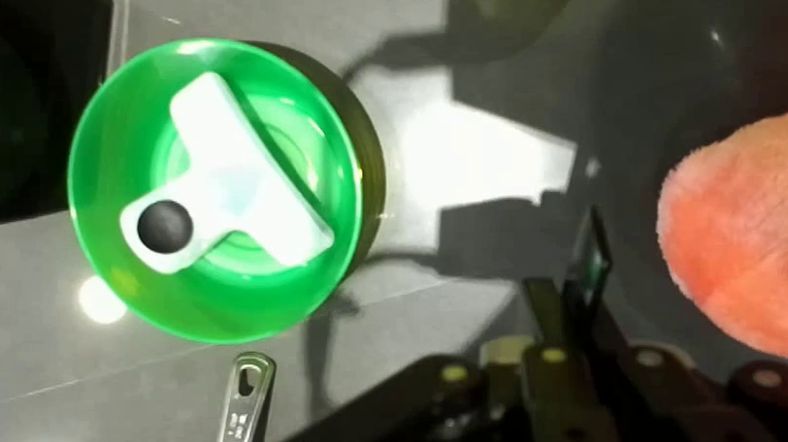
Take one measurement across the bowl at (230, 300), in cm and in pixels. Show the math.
Real size ≈ 12.0 cm
Edge pixels: (109, 78), (323, 302)
Size in the image = √((323 − 109)² + (302 − 78)²) = 310 px
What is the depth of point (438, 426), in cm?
11.0
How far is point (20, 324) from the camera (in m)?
0.356
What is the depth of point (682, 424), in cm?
10.1
